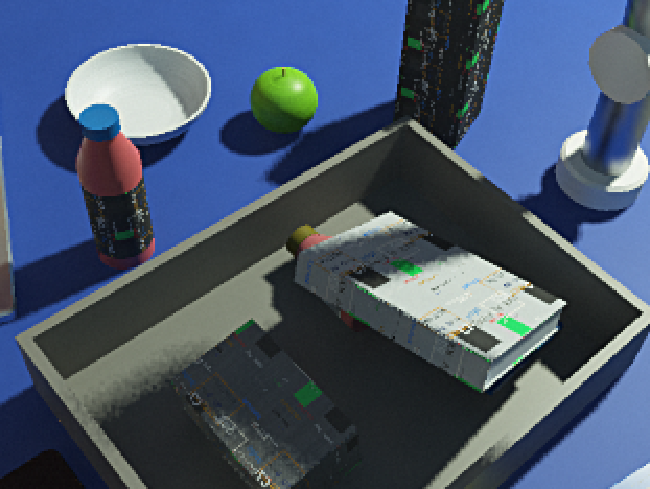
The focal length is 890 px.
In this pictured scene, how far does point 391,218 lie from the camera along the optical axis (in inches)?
31.35

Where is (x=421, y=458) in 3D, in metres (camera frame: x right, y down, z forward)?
(0.076, 0.168, 0.704)

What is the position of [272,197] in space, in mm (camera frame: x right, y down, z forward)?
(-44, -41, 778)

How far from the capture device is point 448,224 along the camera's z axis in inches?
33.87

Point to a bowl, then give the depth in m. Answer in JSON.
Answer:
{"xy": [143, 90], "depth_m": 0.966}

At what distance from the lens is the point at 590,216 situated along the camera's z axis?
0.88 metres

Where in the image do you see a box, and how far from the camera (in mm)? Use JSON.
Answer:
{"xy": [450, 36], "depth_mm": 831}

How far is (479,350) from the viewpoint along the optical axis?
2.088 feet

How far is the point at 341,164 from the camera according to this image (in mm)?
813

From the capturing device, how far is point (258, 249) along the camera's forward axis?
2.659 ft

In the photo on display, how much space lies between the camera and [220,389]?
26.17 inches

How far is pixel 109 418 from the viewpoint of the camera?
28.39 inches
